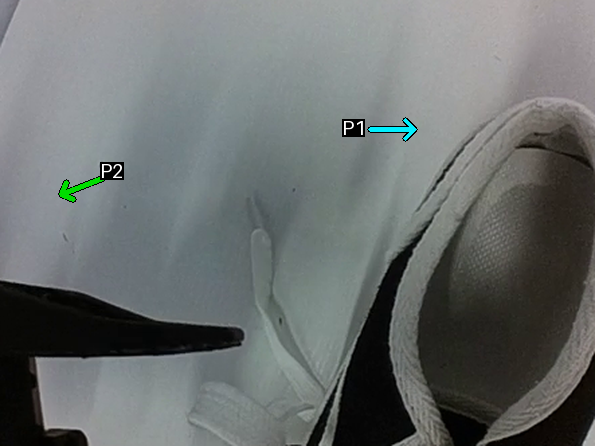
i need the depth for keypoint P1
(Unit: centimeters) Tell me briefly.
18.6 cm.

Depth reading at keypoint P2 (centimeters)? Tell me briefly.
About 32.0 cm from the camera.

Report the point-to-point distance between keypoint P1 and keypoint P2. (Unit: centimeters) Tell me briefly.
Looks like 26.5 cm.

